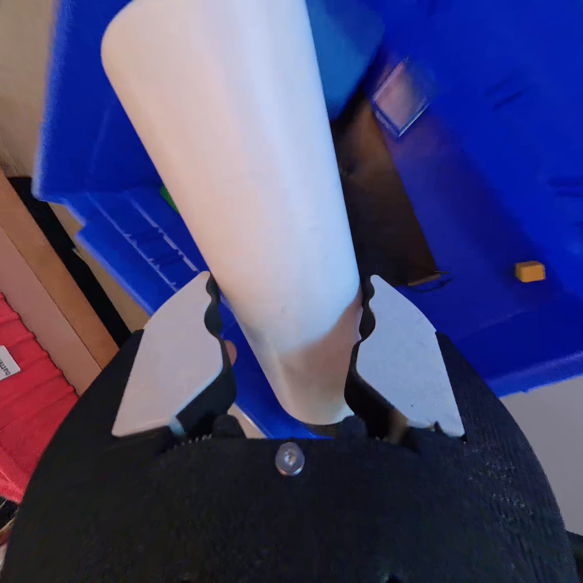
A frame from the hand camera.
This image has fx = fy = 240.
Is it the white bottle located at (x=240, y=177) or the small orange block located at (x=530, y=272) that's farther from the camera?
small orange block
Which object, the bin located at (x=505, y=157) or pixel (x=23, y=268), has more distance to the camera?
pixel (x=23, y=268)
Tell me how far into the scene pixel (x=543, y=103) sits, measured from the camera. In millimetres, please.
83
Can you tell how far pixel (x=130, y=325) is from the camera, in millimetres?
355
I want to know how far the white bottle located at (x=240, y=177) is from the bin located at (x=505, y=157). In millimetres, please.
132
